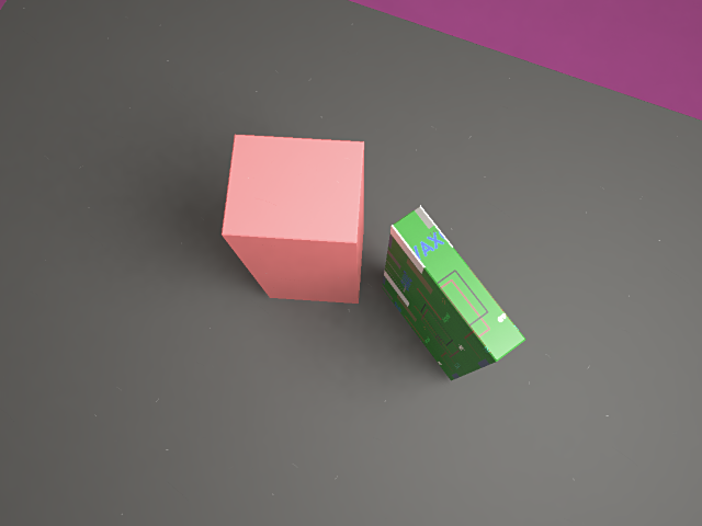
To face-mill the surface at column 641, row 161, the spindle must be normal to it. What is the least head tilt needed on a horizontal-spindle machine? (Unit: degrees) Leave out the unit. 90
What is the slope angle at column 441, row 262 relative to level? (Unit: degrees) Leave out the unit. 0
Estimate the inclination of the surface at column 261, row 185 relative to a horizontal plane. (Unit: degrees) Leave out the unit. 0
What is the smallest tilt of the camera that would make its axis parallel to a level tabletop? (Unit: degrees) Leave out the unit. 75
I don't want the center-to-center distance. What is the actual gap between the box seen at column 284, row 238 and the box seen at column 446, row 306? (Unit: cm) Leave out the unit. 2.1
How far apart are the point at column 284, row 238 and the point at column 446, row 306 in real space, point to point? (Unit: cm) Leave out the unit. 11.3
